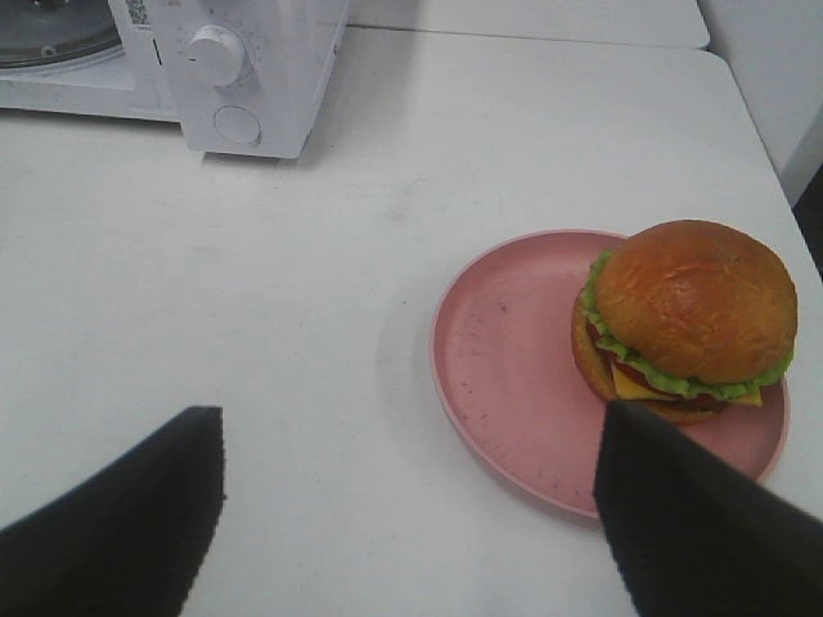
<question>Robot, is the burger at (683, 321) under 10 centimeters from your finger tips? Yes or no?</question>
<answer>no</answer>
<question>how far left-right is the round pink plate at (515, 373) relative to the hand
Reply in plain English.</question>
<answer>Maybe 7.1 centimeters right.</answer>
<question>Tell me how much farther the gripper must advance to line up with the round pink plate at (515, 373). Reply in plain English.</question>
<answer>About 25.9 centimeters.</answer>
